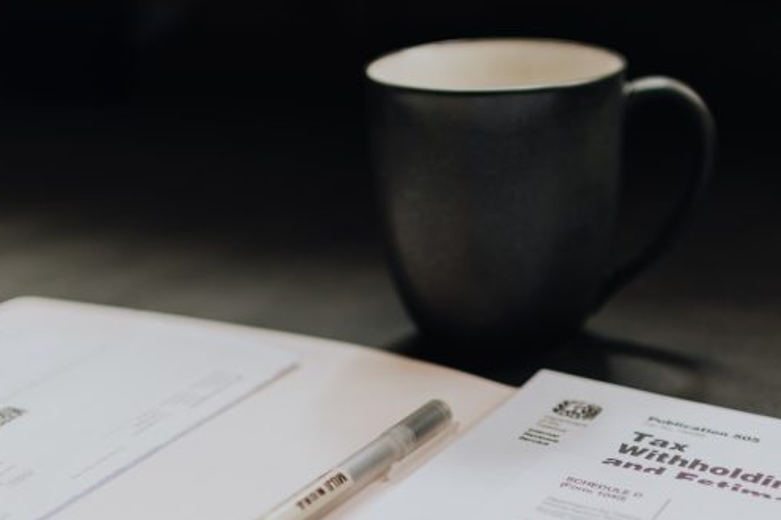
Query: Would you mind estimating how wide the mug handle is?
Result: Just about 0.038m.
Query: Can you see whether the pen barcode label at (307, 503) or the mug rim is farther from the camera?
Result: Farther: the mug rim
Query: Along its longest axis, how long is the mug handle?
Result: Probably 0.081m.
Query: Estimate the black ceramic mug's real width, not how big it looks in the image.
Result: I'd estimate 0.106m.
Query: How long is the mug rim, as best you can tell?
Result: 0.086m.
